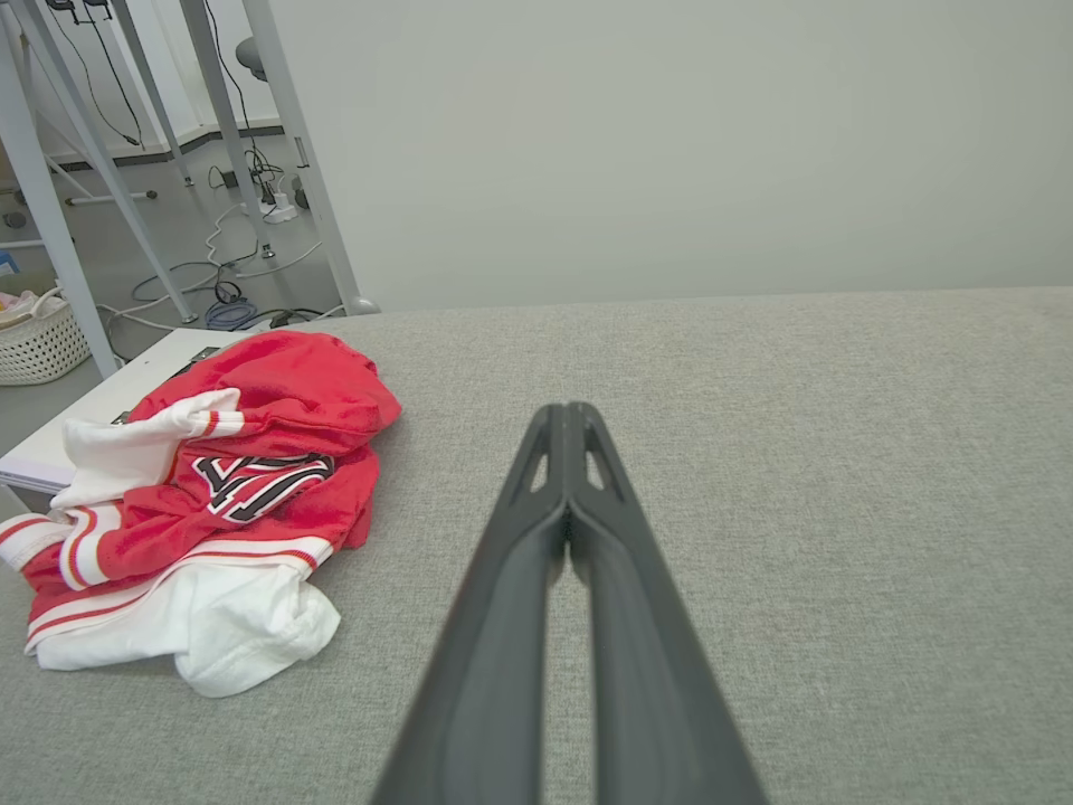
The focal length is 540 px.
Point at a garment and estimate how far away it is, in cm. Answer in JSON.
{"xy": [214, 499], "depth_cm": 25.2}
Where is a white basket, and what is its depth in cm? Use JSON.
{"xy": [25, 353], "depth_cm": 104.4}
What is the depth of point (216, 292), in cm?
130.2
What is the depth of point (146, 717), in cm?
21.8
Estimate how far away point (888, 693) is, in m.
0.20
